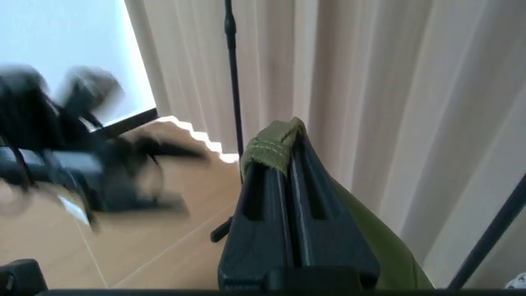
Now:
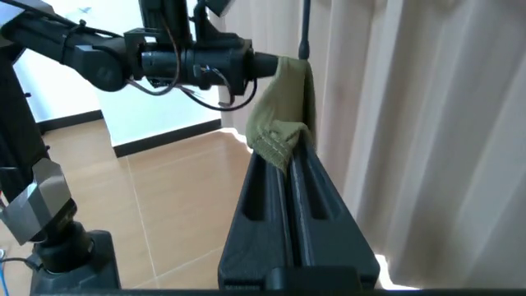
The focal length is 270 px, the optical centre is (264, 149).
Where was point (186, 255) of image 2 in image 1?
[141, 258]
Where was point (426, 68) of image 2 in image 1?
[350, 34]
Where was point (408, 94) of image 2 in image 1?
[337, 61]
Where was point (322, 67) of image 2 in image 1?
[252, 41]
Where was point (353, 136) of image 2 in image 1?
[292, 108]
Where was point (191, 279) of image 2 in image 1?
[151, 281]
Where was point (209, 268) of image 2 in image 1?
[168, 266]
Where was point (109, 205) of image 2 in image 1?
[40, 224]
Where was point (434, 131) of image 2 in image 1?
[364, 95]
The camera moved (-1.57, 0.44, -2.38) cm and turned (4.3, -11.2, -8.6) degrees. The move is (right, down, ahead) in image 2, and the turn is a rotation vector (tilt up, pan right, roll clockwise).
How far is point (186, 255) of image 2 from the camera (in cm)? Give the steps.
Match in image 1: (141, 258)
Lens distortion: small
Without the rotation = (141, 258) rotated by (-4.3, 11.2, 8.6) degrees = (182, 258)
Shift in x = 182 - 186 = -4 px, too small to triangulate
Depth by eye ≈ 119.8 cm
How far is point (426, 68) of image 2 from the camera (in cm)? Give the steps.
Match in image 1: (350, 34)
Lens distortion: small
Without the rotation = (350, 34) rotated by (-4.3, 11.2, 8.6) degrees = (426, 67)
Shift in y = 67 - 68 = -1 px, too small to triangulate
Depth by eye ≈ 69.0 cm
